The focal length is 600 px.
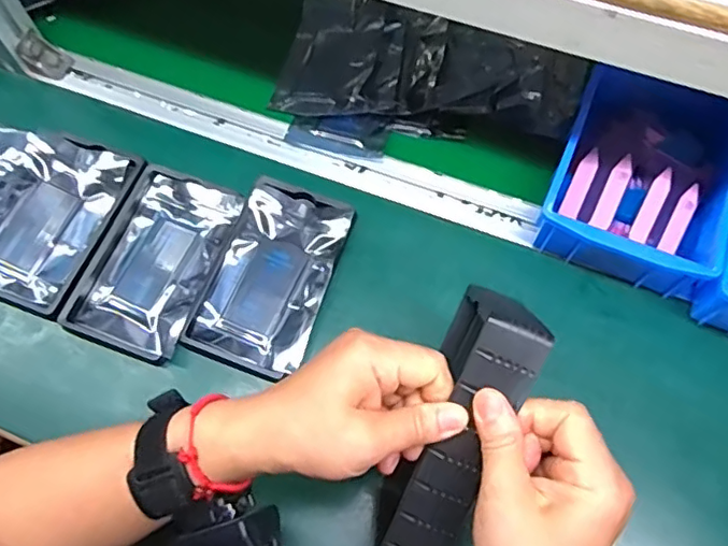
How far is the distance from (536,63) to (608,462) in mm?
401

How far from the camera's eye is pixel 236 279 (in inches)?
19.43

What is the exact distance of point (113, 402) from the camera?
0.46 m

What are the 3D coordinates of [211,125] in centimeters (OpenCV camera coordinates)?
(-14.6, -14.1, 57.2)

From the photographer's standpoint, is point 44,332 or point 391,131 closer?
point 44,332

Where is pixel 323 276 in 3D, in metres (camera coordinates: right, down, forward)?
(-0.033, 0.003, 0.486)

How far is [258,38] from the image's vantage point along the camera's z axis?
790 mm

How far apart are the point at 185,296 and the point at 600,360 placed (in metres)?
0.34

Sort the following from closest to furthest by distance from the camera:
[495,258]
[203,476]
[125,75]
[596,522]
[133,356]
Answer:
1. [596,522]
2. [203,476]
3. [133,356]
4. [495,258]
5. [125,75]

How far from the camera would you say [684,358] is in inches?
18.86

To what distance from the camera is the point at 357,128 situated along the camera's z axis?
0.55 meters

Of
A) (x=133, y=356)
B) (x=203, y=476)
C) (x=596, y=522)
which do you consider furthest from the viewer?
(x=133, y=356)

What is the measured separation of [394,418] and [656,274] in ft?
0.93

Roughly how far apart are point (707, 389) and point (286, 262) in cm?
34.8

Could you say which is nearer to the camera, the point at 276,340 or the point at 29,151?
the point at 276,340

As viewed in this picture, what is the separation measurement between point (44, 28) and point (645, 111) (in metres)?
0.59

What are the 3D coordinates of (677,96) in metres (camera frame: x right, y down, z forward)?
(0.269, -0.152, 0.521)

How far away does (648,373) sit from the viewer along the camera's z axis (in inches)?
18.90

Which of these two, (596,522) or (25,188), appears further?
(25,188)

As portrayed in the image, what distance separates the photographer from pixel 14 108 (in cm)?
62.1

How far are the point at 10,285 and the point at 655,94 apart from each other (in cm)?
57.1

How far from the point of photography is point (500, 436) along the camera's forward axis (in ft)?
0.98

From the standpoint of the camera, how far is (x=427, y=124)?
1.829ft
